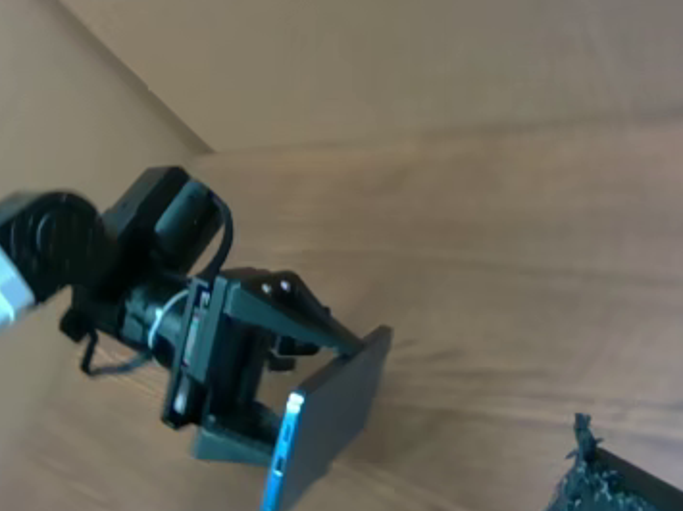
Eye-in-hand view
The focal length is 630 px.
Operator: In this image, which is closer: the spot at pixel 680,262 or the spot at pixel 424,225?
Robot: spot at pixel 680,262
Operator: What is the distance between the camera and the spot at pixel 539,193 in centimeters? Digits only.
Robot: 60.5
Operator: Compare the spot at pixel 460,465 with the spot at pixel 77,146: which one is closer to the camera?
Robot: spot at pixel 460,465
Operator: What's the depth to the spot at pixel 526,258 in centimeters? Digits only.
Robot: 57.4
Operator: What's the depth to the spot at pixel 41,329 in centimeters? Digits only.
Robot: 92.3
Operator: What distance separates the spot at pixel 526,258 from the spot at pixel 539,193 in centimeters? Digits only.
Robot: 7.1
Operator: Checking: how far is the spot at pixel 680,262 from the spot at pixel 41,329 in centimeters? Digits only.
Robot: 84.1
